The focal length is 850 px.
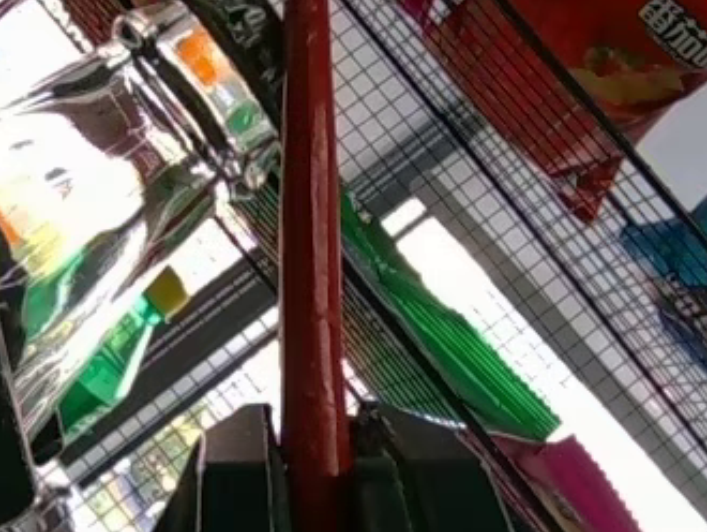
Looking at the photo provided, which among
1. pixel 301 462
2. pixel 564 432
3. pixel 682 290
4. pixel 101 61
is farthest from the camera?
pixel 682 290

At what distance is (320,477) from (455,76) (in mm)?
485

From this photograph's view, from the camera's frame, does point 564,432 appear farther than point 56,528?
No

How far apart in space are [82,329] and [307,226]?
0.032 m

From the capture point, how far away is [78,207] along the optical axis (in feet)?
0.337

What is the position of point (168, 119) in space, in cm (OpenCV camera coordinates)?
(-2.6, -2.0, 11.8)

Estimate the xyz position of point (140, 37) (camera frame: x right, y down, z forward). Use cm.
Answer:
(-3.0, -3.2, 11.9)

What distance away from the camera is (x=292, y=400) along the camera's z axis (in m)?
0.082

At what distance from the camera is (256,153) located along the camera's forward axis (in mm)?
120

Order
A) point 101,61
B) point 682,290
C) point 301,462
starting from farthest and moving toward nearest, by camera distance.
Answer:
point 682,290 > point 101,61 > point 301,462

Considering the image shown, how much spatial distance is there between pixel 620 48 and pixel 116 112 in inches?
13.61

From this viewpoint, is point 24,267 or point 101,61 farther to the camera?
point 101,61

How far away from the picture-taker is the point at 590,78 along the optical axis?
434mm

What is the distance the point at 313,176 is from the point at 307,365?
0.030m

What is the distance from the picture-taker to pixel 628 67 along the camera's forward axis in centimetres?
41.9

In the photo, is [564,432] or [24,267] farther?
[564,432]

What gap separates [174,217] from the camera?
0.387 ft

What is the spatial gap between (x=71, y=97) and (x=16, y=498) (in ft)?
0.196

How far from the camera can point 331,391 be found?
0.269ft

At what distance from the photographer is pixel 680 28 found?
39.6 centimetres

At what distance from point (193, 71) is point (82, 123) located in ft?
0.059

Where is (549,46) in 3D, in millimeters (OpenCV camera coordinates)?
(92, -104, 436)

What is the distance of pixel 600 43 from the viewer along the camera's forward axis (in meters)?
0.420
